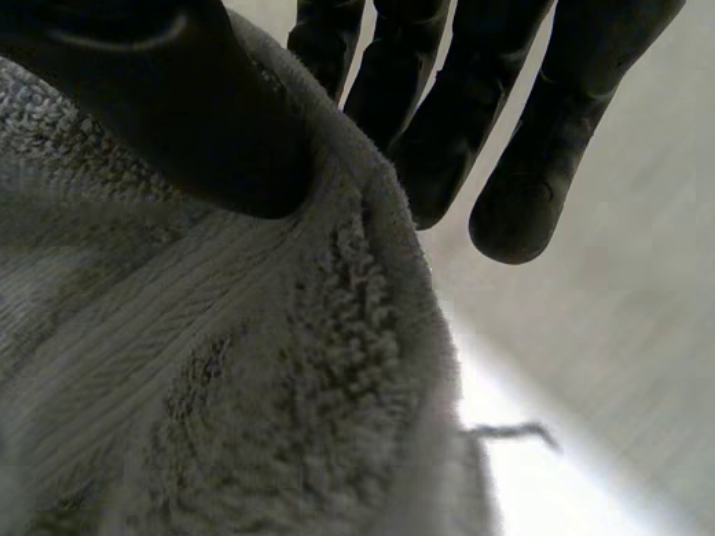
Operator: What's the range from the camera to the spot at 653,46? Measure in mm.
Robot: 511 millimeters
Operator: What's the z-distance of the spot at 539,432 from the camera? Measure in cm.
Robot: 59.3 centimeters
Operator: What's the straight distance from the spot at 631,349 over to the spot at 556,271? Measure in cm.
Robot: 10.8 centimeters
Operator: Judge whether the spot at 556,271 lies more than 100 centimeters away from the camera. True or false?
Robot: false
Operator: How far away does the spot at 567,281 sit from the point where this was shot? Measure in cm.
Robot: 57.1 centimeters
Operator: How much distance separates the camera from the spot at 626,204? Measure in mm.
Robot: 540 millimeters
